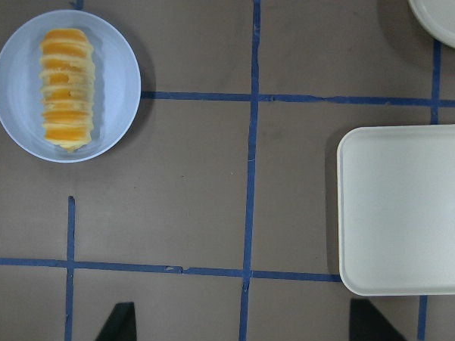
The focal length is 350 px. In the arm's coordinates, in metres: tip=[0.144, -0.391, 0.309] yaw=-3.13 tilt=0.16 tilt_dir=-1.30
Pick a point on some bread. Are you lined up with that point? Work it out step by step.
Bread: pixel (67, 75)
Spot straight below the gripper: (234, 234)
Offset right in the image: about -0.204 m
Offset up in the image: about 0.206 m
Image right, in the arm's axes = (cos(yaw), sin(yaw)) = (cos(-3.13), sin(-3.13)) = (-1.000, -0.012)
Image up, in the arm's axes = (-sin(yaw), cos(yaw)) = (0.012, -1.000)
Move = offset right * image right + offset up * image up = -0.204 * (-1.000, -0.012) + 0.206 * (0.012, -1.000) = (0.206, -0.204) m
New position = tip + move = (0.144, -0.391) + (0.206, -0.204) = (0.350, -0.595) m
Distance to move = sqrt(0.206^2 + (-0.204)^2) = 0.290 m
Lined up (within 0.02 m)? 0.290 >= 0.02, so no
